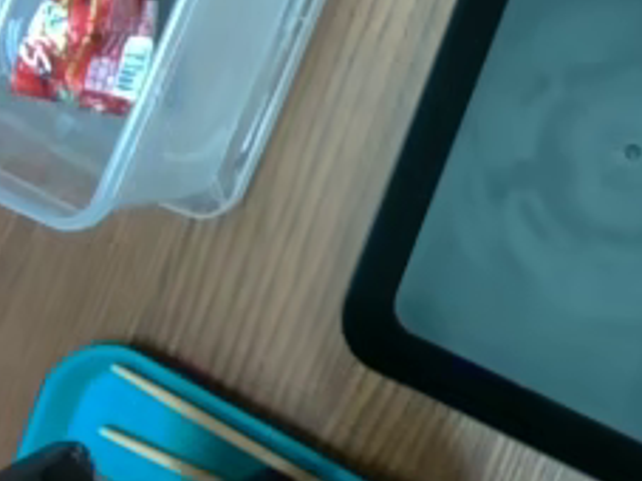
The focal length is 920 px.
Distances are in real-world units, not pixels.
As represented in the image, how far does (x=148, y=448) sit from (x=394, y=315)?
0.527ft

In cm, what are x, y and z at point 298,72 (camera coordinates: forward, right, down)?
(48.1, -1.0, -8.7)

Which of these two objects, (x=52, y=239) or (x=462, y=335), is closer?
(x=462, y=335)

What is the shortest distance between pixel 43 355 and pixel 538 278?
0.290 m

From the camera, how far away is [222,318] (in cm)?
51.4

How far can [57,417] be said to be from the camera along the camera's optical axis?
55.5cm

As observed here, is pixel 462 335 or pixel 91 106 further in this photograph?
pixel 91 106

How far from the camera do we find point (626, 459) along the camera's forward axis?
421 mm

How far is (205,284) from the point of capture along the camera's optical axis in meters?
0.517

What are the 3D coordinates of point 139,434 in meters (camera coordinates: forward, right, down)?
(0.539, -0.092, 0.103)

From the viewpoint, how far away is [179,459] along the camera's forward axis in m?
0.528

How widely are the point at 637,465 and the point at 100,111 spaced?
1.087 ft

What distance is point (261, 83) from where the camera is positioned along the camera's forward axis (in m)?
0.478

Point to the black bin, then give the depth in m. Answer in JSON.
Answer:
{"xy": [629, 154], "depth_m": 0.406}

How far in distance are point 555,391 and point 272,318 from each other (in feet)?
0.503

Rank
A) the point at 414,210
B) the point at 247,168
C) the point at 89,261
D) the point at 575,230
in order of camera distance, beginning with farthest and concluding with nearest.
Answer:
the point at 89,261
the point at 247,168
the point at 414,210
the point at 575,230

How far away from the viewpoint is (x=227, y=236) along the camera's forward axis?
50.8 centimetres

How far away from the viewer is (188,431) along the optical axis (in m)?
0.523
